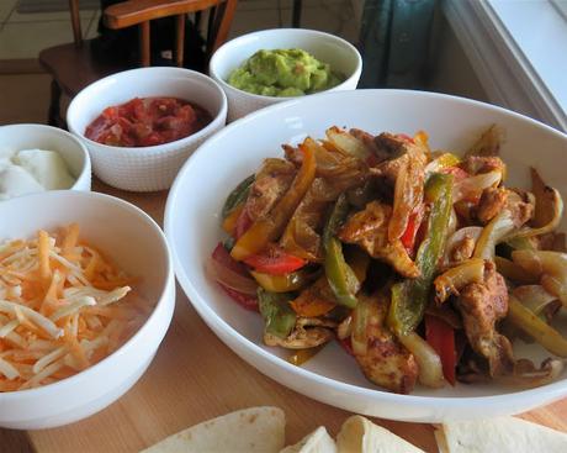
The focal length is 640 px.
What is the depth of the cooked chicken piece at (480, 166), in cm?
38.5
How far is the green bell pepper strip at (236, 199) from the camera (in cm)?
41.0
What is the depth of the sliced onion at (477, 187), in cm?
36.9
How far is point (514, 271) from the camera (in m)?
0.353
